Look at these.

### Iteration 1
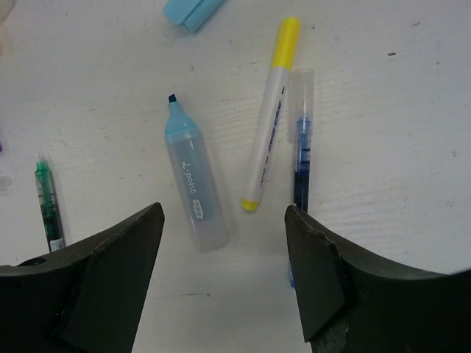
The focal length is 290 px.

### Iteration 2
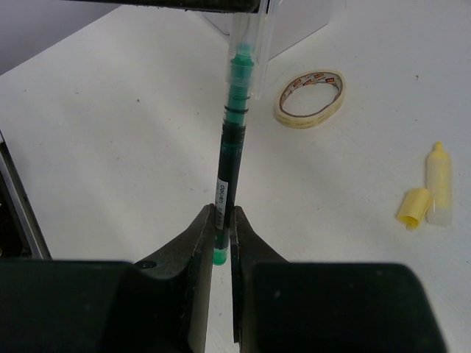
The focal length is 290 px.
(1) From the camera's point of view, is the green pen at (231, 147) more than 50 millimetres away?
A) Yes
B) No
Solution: A
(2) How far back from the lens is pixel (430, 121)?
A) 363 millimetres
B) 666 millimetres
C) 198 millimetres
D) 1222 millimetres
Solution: A
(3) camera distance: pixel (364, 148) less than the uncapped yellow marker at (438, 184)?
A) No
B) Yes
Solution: A
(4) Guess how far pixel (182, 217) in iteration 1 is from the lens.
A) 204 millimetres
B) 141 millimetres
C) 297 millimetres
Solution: A
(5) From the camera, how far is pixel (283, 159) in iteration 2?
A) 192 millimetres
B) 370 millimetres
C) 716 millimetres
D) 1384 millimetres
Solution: B
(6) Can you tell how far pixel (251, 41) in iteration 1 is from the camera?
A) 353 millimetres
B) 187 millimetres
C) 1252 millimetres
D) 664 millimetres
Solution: B
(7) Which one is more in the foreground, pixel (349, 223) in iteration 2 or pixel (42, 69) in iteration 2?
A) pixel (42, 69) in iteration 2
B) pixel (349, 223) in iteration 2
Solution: B
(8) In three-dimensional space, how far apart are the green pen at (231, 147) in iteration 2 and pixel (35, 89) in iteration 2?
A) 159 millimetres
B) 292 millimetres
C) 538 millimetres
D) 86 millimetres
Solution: C
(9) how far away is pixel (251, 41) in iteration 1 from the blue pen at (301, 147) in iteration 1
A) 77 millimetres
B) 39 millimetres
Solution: A
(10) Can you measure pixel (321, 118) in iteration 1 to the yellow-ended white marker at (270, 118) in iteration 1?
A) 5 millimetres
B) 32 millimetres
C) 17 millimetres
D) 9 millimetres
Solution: B
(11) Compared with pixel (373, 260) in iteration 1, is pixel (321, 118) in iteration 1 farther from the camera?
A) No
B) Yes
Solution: B
